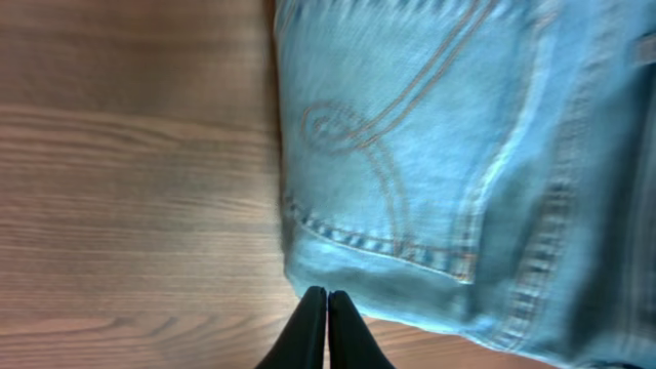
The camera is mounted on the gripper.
Need depth of the point at (x=441, y=285) from the camera. I need it in millimetres. No need to be exact. Answer: Depth: 182 mm.
How far off is the point at (x=335, y=245) from whoever took this picture? I need it in millimetres. No need to be exact. Answer: Somewhere near 186 mm.
What depth does the camera see the point at (x=150, y=327) at? I need it in millimetres. No need to be exact. Answer: Approximately 265 mm.
Taking 90 mm as the threshold, is the point at (x=183, y=142) beyond it from the camera? Yes or no? Answer: Yes.
What's the range from the camera to the point at (x=163, y=38)? I need it in millimetres. No need to be exact. Answer: That's 176 mm.
